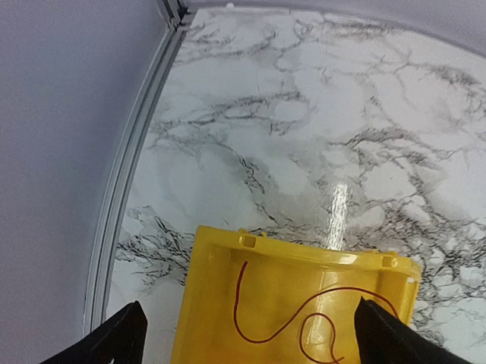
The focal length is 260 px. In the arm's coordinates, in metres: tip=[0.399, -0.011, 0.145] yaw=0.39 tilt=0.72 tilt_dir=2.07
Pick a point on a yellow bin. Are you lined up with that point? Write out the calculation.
Yellow bin: pixel (304, 255)
Where the gripper would land if it went straight down: (265, 287)
Error right in the image ≈ 0.028 m
Error up in the image ≈ 0.027 m
Image right, in the arm's axes = (cos(yaw), sin(yaw)) = (cos(0.39), sin(0.39)) = (0.925, 0.380)
Image up, in the arm's axes = (-sin(yaw), cos(yaw)) = (-0.380, 0.925)
Move = error right × image right + error up × image up = 0.028 × (0.925, 0.380) + 0.027 × (-0.380, 0.925) = (0.016, 0.036) m
Target = tip + move = (0.399, -0.011) + (0.016, 0.036) = (0.415, 0.025) m
Distance to move = √(0.016² + 0.036²) = 0.039 m
Lined up (within 0.02 m)? 0.039 ≥ 0.02, so no
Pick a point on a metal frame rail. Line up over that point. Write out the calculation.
Metal frame rail: pixel (125, 189)
Where the gripper would land if it went straight down: (265, 287)
Error right in the image ≈ -0.154 m
Error up in the image ≈ 0.100 m
Image right, in the arm's axes = (cos(yaw), sin(yaw)) = (cos(0.39), sin(0.39)) = (0.925, 0.380)
Image up, in the arm's axes = (-sin(yaw), cos(yaw)) = (-0.380, 0.925)
Move = error right × image right + error up × image up = -0.154 × (0.925, 0.380) + 0.100 × (-0.380, 0.925) = (-0.180, 0.034) m
Target = tip + move = (0.399, -0.011) + (-0.180, 0.034) = (0.219, 0.023) m
Distance to move = √((-0.180)² + 0.034²) = 0.183 m
Lined up to begin with (within 0.02 m)? 0.183 ≥ 0.02, so no
